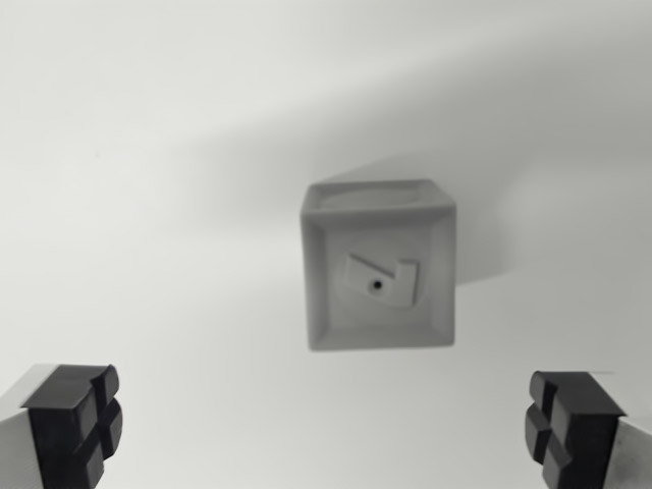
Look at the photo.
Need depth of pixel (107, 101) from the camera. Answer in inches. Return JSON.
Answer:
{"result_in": 8.4}
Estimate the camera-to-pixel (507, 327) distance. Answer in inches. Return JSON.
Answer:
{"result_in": 9.5}
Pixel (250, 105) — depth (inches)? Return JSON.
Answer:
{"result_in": 8.4}
